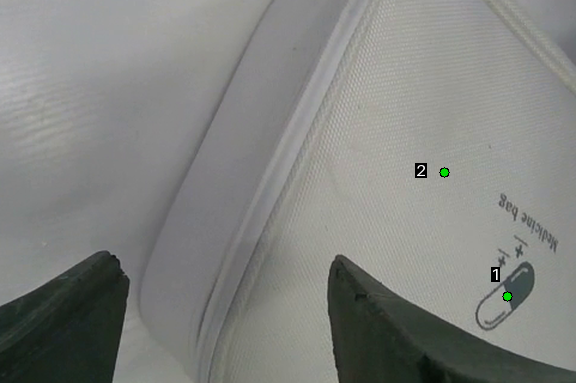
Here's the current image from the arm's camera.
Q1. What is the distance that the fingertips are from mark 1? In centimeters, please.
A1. 15.6cm, roughly.

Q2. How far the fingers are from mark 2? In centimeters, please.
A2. Distance is 11.5cm.

